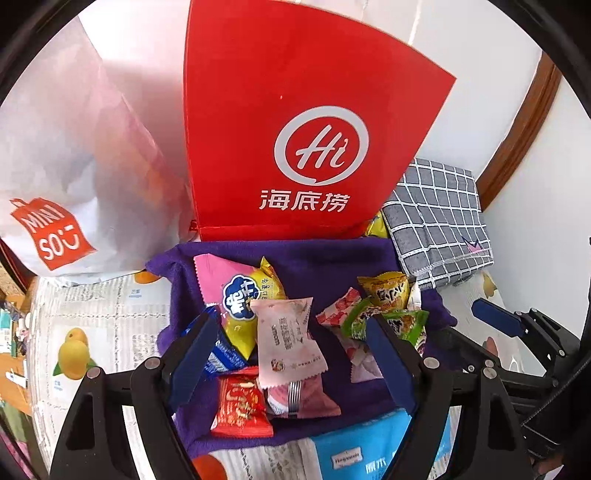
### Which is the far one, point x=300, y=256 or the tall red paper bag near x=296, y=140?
That's point x=300, y=256.

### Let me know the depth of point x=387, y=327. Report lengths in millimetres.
I'd estimate 96 millimetres.

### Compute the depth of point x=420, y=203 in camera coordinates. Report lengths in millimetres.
Roughly 330 millimetres.

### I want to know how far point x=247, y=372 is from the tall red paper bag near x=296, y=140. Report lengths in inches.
I get 8.0 inches.

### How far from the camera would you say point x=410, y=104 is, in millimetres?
About 143 millimetres.

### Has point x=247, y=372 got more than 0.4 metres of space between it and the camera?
Nope.

